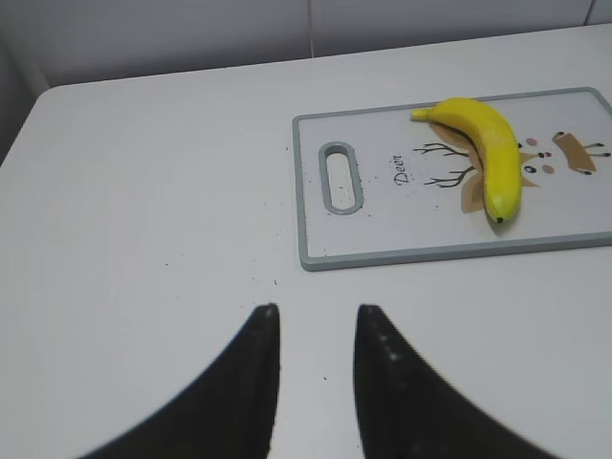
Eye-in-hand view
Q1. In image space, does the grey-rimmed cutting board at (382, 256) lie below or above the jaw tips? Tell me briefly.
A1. The grey-rimmed cutting board at (382, 256) appears above the jaw tips in the photo.

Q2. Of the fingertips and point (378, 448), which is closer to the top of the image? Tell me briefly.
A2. The fingertips are closer to the top edge than point (378, 448).

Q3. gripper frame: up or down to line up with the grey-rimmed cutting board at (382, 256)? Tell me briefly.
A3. Go down.

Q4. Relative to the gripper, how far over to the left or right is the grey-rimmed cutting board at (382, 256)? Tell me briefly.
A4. Looks like 2.4 in to the right.

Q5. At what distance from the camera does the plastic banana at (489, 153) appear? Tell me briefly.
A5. I'd say 17.7 in.

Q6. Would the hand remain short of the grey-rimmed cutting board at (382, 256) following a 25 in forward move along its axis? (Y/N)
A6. N.

